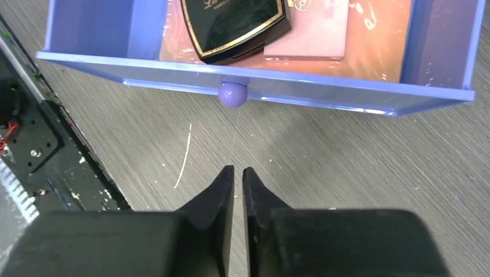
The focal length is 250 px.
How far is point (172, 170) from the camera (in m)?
0.297
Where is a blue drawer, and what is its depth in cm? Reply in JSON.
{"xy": [104, 33], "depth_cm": 19.1}
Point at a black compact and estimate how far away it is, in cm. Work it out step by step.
Pixel: (233, 26)
Opposite edges: (188, 32), (286, 32)
Size in the image = 286 − 188 = 98 px
True size ≈ 6.5 cm
Distance = focal length × true size / size in the image = 250 × 6.5 / 98 = 16.6 cm
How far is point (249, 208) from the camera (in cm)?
8.5
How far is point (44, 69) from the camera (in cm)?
34.0
